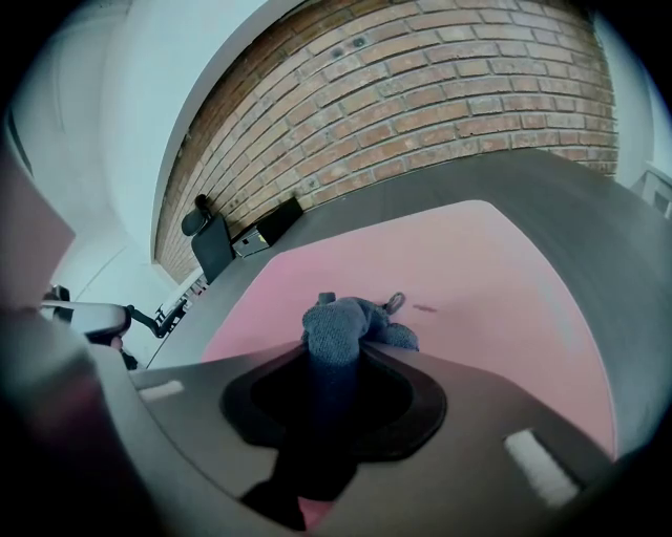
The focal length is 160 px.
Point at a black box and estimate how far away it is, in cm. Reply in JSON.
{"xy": [263, 234], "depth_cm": 46.5}
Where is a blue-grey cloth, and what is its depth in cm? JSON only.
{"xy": [334, 325], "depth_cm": 9.4}
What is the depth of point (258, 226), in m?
0.455
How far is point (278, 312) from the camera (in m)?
0.204
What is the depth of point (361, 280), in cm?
17.9
